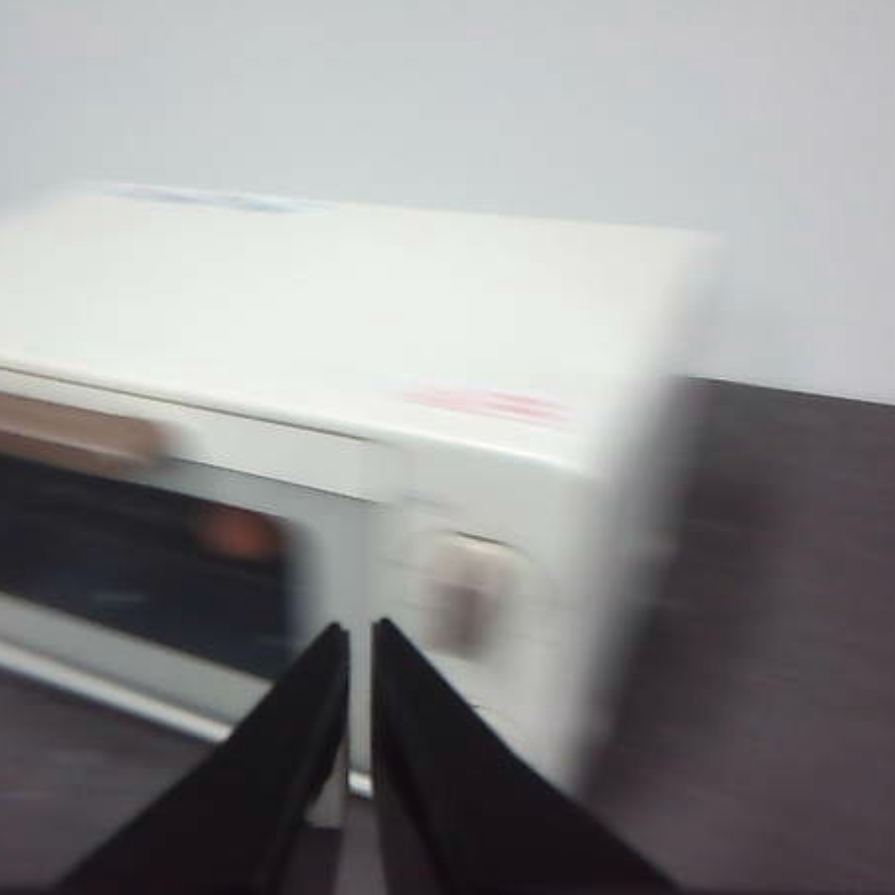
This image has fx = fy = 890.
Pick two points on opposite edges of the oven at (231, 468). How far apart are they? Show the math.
Actual size ~ 27.4 cm
Edges: (210, 737), (254, 197)
Apparent size = sqrt((254 - 210)**2 + (737 - 197)**2) = 542 px
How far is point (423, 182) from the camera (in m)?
0.700
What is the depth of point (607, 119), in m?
0.634
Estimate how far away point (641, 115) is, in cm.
62.5
